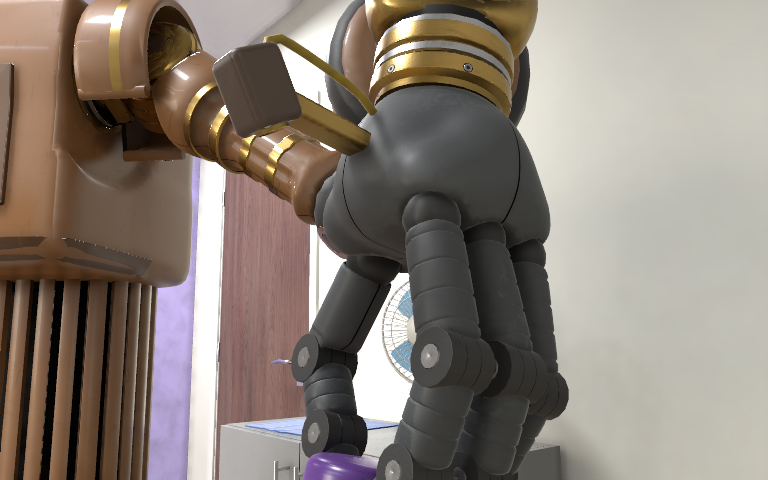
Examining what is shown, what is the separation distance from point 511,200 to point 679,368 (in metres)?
1.191

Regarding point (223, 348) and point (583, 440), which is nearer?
point (583, 440)

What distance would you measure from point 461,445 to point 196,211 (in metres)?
3.209

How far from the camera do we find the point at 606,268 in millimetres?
1381

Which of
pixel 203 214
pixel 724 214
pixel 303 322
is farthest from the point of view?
pixel 203 214

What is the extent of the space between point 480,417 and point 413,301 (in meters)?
0.040

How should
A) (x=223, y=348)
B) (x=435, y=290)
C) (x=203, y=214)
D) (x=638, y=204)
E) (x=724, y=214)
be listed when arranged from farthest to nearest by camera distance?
1. (x=203, y=214)
2. (x=223, y=348)
3. (x=638, y=204)
4. (x=724, y=214)
5. (x=435, y=290)

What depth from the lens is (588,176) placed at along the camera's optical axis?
56.68 inches

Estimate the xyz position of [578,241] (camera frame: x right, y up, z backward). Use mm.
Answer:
(453, -4, -1444)

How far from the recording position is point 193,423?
302.6cm

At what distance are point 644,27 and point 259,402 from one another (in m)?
1.963

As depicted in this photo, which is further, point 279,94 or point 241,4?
point 241,4

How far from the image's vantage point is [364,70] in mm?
342

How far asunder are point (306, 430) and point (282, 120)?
127 millimetres

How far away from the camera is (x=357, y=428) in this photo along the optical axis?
0.814ft

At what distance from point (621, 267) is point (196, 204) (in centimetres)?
241.7

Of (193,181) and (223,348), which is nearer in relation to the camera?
(223,348)

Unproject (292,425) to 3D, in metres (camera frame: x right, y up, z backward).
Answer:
(-0.262, -0.531, -1.775)

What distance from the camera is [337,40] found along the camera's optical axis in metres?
0.356

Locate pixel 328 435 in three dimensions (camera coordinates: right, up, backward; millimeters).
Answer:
(-21, -75, -238)

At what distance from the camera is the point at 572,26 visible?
4.973 ft

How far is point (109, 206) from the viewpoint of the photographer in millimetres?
781

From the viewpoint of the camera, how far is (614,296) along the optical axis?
135.9 centimetres
